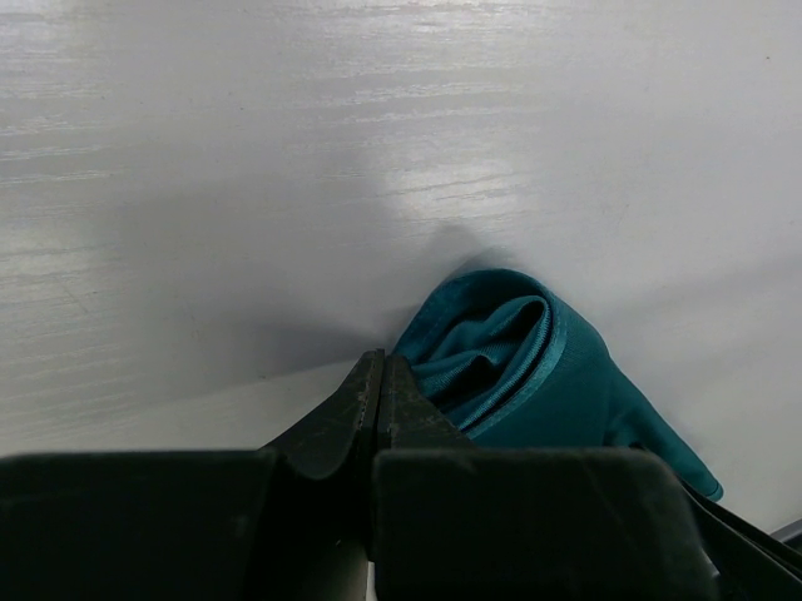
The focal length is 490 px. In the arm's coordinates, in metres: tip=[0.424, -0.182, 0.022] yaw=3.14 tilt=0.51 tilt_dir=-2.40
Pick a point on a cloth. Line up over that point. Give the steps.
Cloth: pixel (521, 374)
Spot straight below the gripper: (376, 346)
Gap right in the image ≈ 0.034 m
Gap up in the image ≈ 0.001 m
Image right, in the arm's axes = (cos(yaw), sin(yaw)) = (cos(3.14), sin(3.14)) = (-1.000, 0.002)
Image up, in the arm's axes = (-sin(yaw), cos(yaw)) = (-0.002, -1.000)
Move = gap right × image right + gap up × image up = 0.034 × (-1.000, 0.002) + 0.001 × (-0.002, -1.000) = (-0.034, -0.001) m
Target = tip + move = (0.424, -0.182) + (-0.034, -0.001) = (0.390, -0.183) m
Distance to move = √((-0.034)² + (-0.001)²) = 0.034 m
Lined up before moving (within 0.02 m)? 0.034 ≥ 0.02, so no
